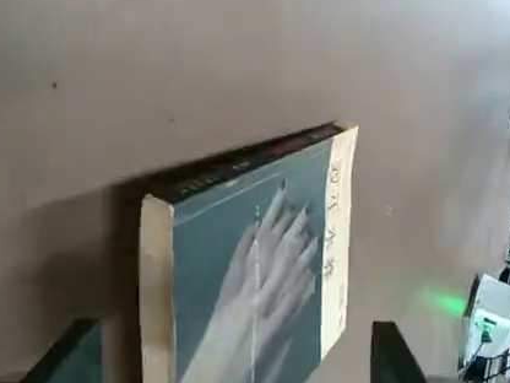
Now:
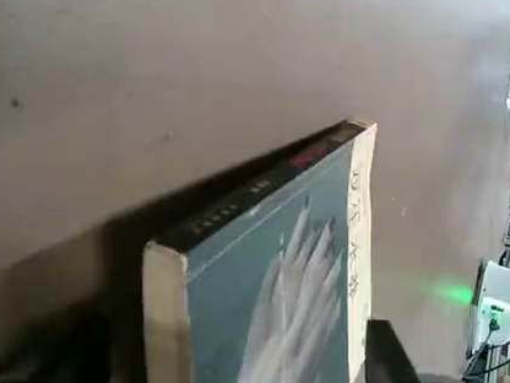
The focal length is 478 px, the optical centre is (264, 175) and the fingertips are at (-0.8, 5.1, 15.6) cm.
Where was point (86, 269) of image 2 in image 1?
[97, 220]
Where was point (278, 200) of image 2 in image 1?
[256, 178]
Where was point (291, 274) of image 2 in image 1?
[265, 242]
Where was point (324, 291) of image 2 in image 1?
[298, 266]
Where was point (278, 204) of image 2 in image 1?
[256, 181]
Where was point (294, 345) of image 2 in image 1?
[266, 305]
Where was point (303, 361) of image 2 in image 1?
[274, 322]
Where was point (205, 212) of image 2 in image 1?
[192, 179]
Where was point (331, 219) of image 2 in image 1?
[308, 204]
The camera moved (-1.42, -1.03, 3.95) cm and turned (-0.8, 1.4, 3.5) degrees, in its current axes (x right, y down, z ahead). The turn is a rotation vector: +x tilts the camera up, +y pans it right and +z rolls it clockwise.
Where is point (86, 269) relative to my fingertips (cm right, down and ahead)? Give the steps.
Match in image 1: (97, 220)
Lens distortion: small
Corrected for the turn = (97, 220) rotated by (0.8, -1.4, -3.5) degrees = (87, 224)
Shift in y = 224 − 269 = -45 px
Pixels from centre = 224 − 175 = 49 px
Depth = (focal length × move down − pixels from centre × move ahead) ÷ shift = (478 × (-1.03) − 49 × 3.95) ÷ (-45) = (-492.34 − 193.55) ÷ (-45) = -685.89 ÷ (-45) = 15.2 cm
Right of the camera = (x − centre x) × depth ÷ focal length = (86 − 264) × 15.2 ÷ 478 = -5.7 cm
Down from the camera = (y − centre y) × depth ÷ focal length = (269 − 175) × 15.2 ÷ 478 = 3.0 cm
From the fingertips = (right, down, depth) − fingertips = (-5.7, 3.0, 15.2) − (-0.8, 5.1, 15.6) = (-4.9, -2.1, -0.4) cm
If I closed now, would that point be between the fingertips? no
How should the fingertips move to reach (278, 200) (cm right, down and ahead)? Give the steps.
Match in image 1: (256, 178)
Lens distortion: small
Corrected for the turn = (256, 178) rotated by (0.8, -1.4, -3.5) degrees = (244, 172)
Shift in x = 244 − 278 = -34 px
Pixels from centre = 244 − 264 = -20 px
Depth = (focal length × move right − pixels from centre × move ahead) ÷ shift = (478 × (-1.42) − (-20) × 3.95) ÷ (-34) = (-678.76 − (-79)) ÷ (-34) = -599.76 ÷ (-34) = 17.6 cm
Right of the camera = (x − centre x) × depth ÷ focal length = (278 − 264) × 17.6 ÷ 478 = 0.5 cm
Down from the camera = (y − centre y) × depth ÷ focal length = (200 − 175) × 17.6 ÷ 478 = 0.9 cm
From the fingertips = (right, down, depth) − fingertips = (0.5, 0.9, 17.6) − (-0.8, 5.1, 15.6) = (1.3, -4.2, 2.0) cm
If I closed now, would that point be between the fingertips? no
